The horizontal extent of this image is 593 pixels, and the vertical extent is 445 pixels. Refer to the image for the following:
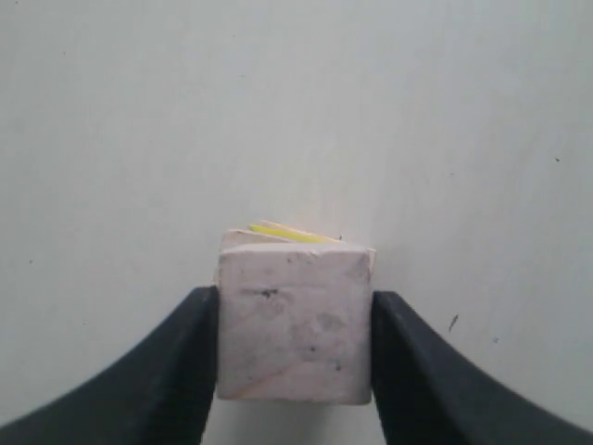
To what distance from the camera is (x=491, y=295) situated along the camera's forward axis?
1.144 ft

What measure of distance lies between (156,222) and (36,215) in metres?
0.111

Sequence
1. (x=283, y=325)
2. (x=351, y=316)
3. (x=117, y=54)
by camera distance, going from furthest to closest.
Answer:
(x=117, y=54) > (x=351, y=316) > (x=283, y=325)

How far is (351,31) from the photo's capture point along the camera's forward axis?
390 millimetres

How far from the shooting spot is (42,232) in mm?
405

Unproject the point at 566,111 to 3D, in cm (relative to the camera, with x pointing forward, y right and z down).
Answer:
(35.8, 21.1, -7.0)

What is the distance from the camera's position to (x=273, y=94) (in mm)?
392

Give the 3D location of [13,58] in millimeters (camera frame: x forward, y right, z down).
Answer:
(430, -263, -134)

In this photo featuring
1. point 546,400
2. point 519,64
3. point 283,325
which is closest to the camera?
point 283,325

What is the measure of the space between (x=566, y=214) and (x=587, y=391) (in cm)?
12.9

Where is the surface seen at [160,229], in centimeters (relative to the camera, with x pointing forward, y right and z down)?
(39.0, -11.4, 2.3)

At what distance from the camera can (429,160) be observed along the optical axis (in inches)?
14.46

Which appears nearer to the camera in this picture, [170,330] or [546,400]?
[170,330]

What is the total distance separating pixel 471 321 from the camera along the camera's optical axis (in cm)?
34.8

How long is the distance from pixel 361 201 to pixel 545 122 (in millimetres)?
154

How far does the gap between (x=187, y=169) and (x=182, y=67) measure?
0.092 metres

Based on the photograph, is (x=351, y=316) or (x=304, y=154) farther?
(x=304, y=154)

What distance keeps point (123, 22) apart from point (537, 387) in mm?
455

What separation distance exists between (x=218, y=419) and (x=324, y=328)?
3.5 centimetres

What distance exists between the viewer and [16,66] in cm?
42.9

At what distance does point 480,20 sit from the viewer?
37.7 centimetres

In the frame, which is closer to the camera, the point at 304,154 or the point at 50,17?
the point at 304,154

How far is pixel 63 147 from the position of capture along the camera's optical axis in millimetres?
412
